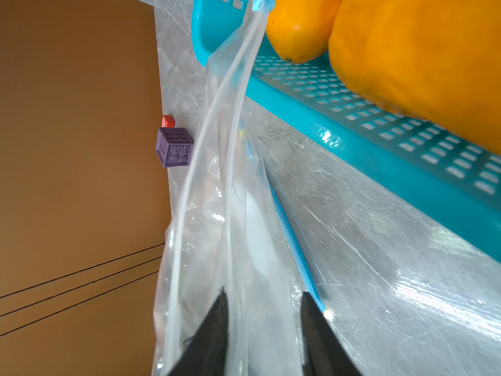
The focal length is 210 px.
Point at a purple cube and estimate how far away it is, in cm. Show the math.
Location: (173, 148)
Edge pixels: (171, 167), (176, 128)
Apparent size = √((176 − 171)² + (167 − 128)²) = 39 px
Actual size ≈ 7.6 cm
Depth = focal length × actual size ÷ apparent size = 210 × 7.6 ÷ 39 = 40.9 cm
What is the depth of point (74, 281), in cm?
47.9
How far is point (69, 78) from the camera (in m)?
0.446
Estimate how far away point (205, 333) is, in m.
0.071
